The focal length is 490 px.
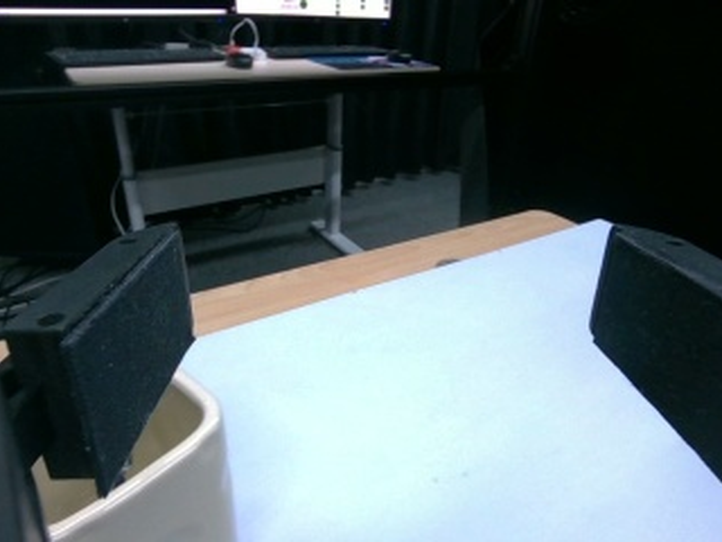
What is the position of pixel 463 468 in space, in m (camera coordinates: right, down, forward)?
(0.064, 0.123, 0.305)

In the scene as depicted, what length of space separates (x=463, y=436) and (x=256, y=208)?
2.120 metres

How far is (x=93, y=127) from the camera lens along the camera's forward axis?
167.2 cm

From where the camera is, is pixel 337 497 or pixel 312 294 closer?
pixel 337 497

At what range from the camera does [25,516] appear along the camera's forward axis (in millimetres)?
44

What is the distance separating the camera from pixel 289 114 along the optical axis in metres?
2.148

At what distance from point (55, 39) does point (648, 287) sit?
6.379ft

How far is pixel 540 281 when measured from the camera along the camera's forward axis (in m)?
0.517

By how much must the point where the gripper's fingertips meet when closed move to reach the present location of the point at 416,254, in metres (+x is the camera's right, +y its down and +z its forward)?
(0.063, -0.016, 0.490)

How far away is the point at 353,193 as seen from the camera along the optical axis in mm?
2515

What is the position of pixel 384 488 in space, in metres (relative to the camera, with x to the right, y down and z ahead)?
(0.014, 0.129, 0.289)

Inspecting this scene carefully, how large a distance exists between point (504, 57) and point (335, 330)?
1.341 metres

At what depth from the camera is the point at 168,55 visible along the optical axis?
4.381 feet

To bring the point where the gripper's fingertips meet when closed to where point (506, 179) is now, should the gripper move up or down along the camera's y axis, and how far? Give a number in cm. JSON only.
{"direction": "up", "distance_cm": 27.7}

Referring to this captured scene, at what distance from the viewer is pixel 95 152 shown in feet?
5.491

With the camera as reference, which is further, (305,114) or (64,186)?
(305,114)

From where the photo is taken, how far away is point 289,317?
441mm

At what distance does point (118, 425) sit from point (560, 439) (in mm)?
320

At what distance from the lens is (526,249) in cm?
58.0

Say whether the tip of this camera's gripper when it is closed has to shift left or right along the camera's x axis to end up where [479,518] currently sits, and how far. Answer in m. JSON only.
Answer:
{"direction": "right", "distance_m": 0.063}

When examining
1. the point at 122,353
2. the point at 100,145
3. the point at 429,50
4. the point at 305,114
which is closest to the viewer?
the point at 122,353

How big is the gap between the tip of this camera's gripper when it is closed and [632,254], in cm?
5.0

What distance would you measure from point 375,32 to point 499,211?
1.159 meters

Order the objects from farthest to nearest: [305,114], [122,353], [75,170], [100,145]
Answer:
[305,114] > [100,145] > [75,170] > [122,353]

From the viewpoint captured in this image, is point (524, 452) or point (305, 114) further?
point (305, 114)

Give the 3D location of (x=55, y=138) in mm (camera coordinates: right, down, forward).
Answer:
(-932, -402, 1475)

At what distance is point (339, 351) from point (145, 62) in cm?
119.7
